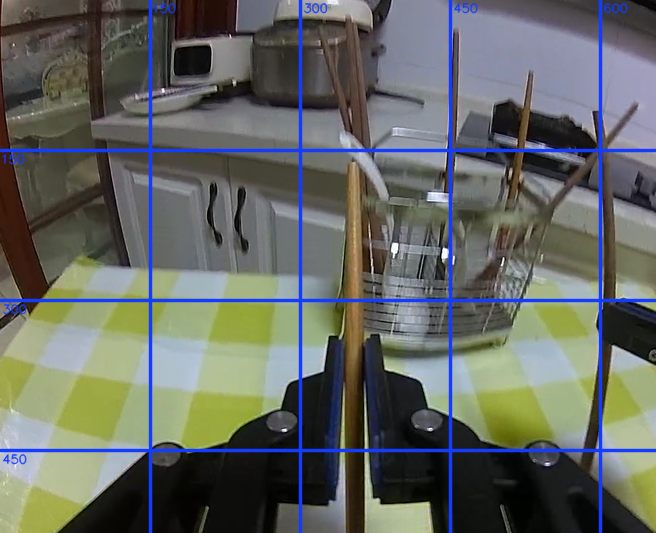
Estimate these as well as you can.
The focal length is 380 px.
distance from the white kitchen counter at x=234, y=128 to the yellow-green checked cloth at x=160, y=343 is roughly sixteen inches
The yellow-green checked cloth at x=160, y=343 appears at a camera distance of twelve inches.
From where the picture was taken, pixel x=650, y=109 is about twenty-seven inches away.
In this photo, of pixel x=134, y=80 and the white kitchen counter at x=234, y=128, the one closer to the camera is the white kitchen counter at x=234, y=128.
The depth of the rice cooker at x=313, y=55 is twenty-six inches.
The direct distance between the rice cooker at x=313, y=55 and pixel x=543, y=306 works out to twenty-four inches.
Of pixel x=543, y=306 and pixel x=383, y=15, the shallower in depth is pixel x=543, y=306.
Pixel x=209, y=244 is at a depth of thirty inches.
